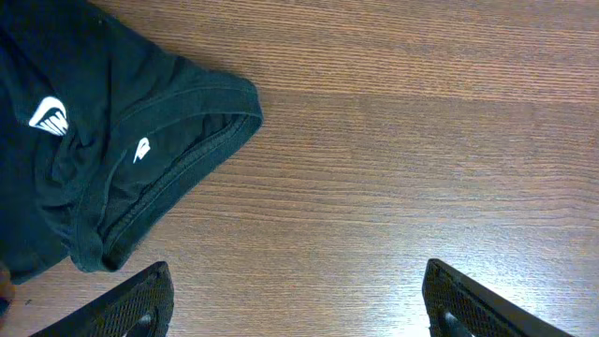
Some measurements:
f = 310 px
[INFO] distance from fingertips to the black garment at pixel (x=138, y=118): 16.7 cm
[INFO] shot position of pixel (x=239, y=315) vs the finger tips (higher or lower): lower
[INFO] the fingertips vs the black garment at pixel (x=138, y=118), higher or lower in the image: lower
